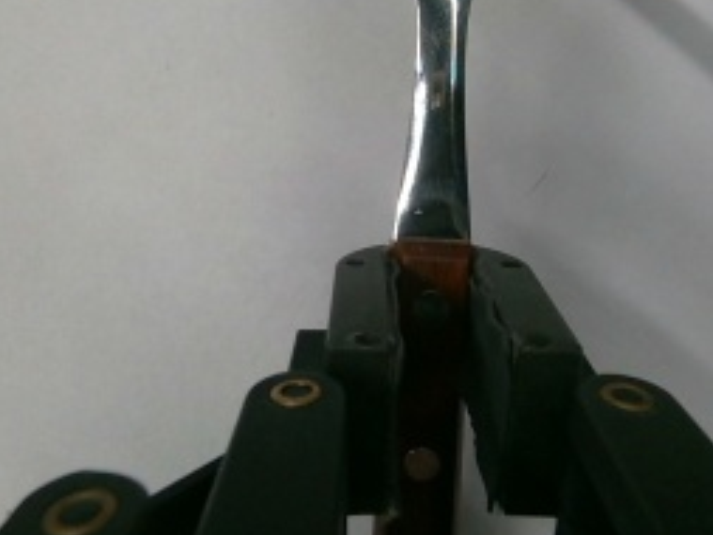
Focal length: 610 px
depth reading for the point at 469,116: 14 centimeters
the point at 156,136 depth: 15 centimeters
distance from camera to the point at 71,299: 14 centimeters
